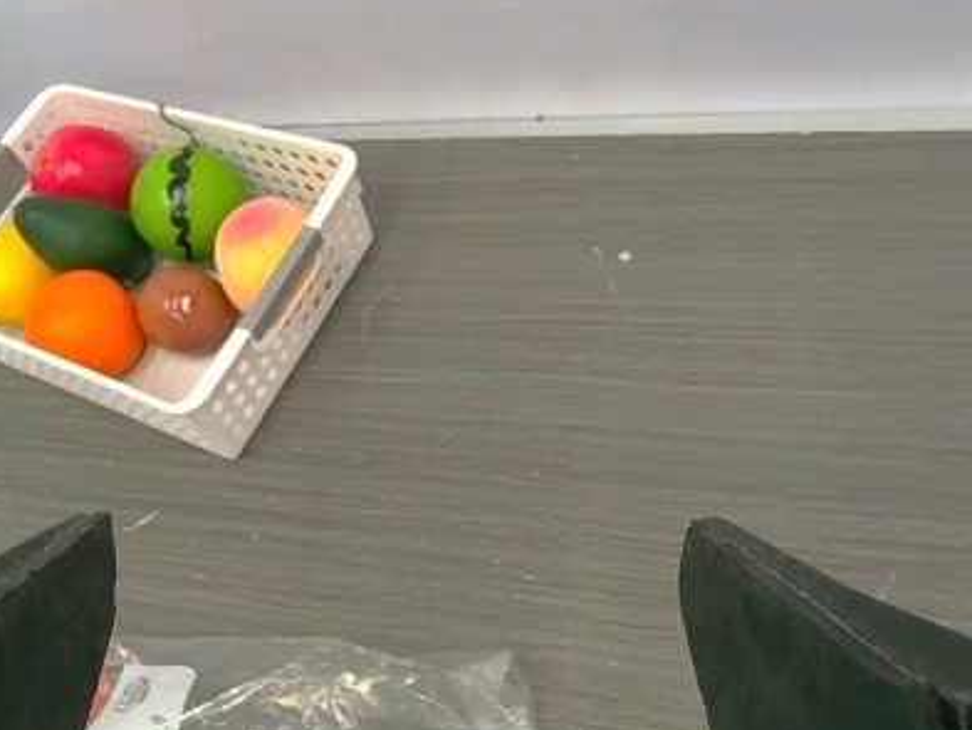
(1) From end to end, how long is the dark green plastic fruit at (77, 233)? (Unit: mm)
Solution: It measures roughly 92 millimetres.
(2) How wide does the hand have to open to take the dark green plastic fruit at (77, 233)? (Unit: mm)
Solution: Something like 49 millimetres.
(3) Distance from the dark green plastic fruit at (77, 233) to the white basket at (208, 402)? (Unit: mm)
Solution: Around 194 millimetres, point to point.
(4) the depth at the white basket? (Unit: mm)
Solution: It's about 567 millimetres away.
